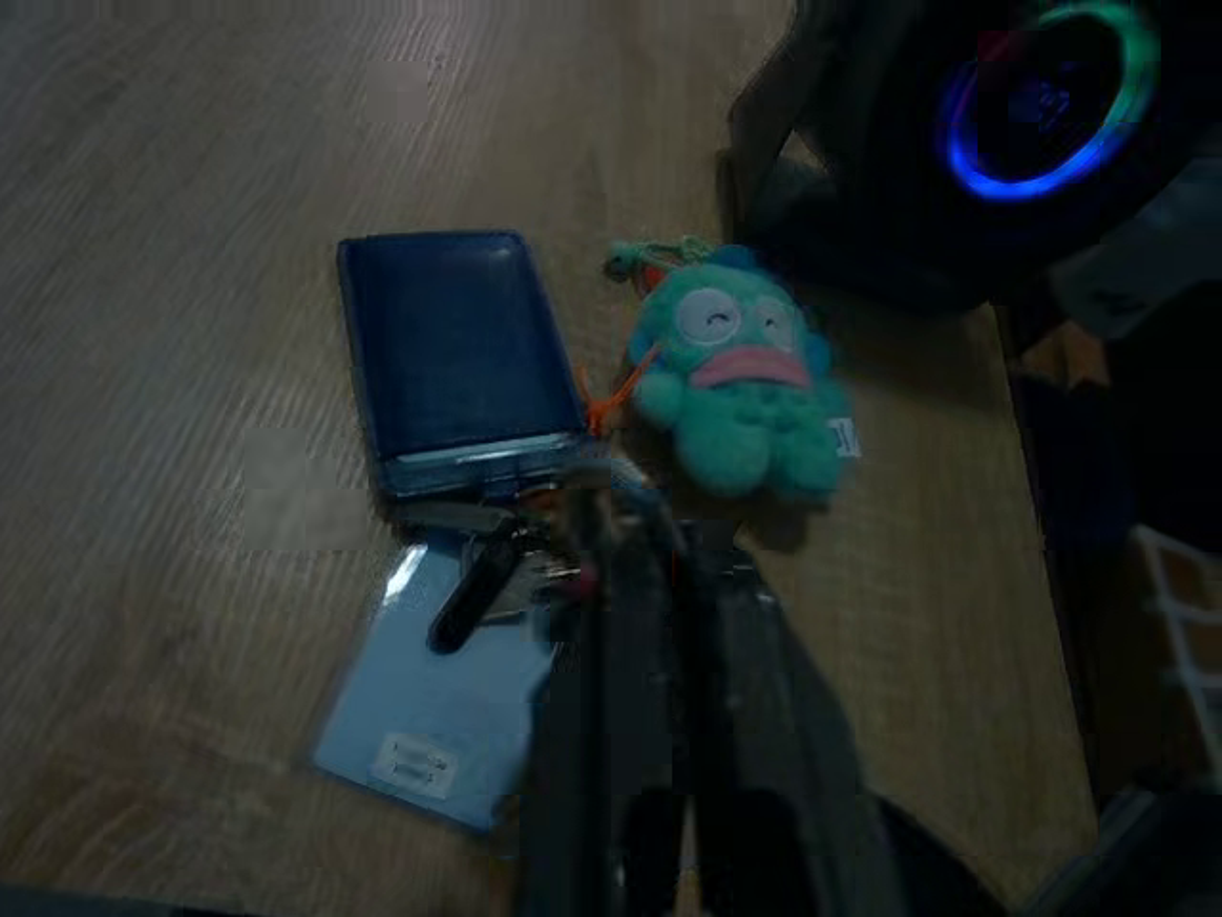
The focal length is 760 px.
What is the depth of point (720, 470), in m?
0.253
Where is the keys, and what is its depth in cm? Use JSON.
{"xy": [503, 556], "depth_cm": 22.6}
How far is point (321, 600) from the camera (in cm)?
20.9
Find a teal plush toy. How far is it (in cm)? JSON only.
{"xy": [734, 383], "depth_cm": 26.0}
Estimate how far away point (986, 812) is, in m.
0.261
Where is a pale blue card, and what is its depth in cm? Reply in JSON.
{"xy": [443, 698], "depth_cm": 21.2}
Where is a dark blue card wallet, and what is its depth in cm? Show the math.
Location: (459, 363)
Opposite edges: (354, 381), (562, 347)
Apparent span = sqrt((562 - 354)^2 + (381 - 347)^2) = 211 px
Real span: about 7.0 cm
Distance from the camera = focal length * real span / apparent span = 760 * 7.0 / 211 = 25.2 cm
